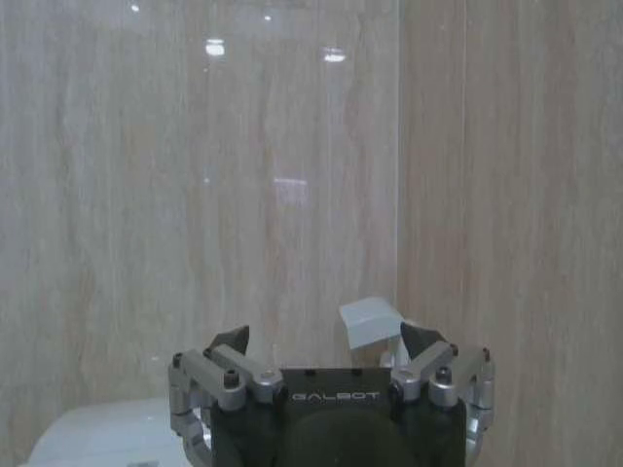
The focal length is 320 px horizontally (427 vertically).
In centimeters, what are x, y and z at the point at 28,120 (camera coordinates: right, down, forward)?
(-57.2, -18.0, 61.8)

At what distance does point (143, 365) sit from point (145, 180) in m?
0.287

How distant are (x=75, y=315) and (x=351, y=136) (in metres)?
0.639

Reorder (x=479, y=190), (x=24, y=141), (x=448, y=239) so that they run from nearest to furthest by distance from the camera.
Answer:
(x=479, y=190) < (x=448, y=239) < (x=24, y=141)

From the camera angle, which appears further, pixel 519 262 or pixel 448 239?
pixel 448 239

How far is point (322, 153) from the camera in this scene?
69.3 centimetres

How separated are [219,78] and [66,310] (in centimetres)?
47.2

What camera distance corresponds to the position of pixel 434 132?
22.19 inches

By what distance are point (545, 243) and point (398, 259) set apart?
0.381 m

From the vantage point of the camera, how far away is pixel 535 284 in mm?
351

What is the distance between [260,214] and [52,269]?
1.387ft

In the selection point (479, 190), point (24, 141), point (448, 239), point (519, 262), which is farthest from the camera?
point (24, 141)

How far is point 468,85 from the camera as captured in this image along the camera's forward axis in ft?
1.541

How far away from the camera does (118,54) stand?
0.637m

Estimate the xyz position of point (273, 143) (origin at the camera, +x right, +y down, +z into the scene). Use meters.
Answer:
(-0.096, -0.157, 0.677)

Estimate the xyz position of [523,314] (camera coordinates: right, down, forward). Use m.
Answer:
(0.238, 0.064, 0.368)

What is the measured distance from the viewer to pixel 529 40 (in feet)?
1.186

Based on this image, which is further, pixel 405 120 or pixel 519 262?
pixel 405 120

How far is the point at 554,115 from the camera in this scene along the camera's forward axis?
0.329m

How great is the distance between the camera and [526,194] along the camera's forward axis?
364 mm

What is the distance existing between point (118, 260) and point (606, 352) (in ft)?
2.478

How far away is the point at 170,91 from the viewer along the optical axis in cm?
65.0

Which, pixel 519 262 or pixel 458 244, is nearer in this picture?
pixel 519 262
